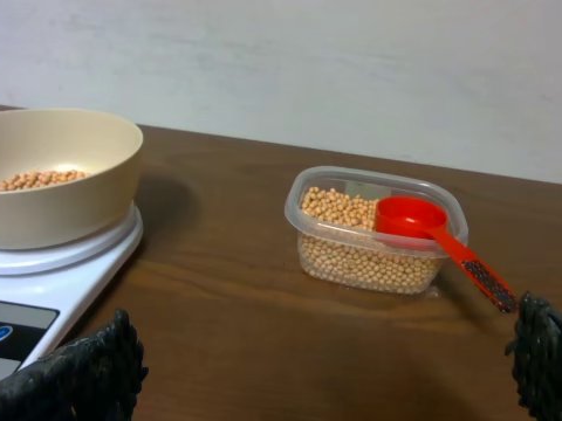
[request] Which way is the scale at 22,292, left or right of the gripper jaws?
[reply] left
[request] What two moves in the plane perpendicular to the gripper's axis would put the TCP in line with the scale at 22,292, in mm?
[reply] left 218 mm, then down 101 mm
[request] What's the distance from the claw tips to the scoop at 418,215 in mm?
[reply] 287 mm
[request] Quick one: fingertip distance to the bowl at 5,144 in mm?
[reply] 397 mm
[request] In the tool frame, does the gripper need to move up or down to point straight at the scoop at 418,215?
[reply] down
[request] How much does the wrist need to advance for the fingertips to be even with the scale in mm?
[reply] 153 mm
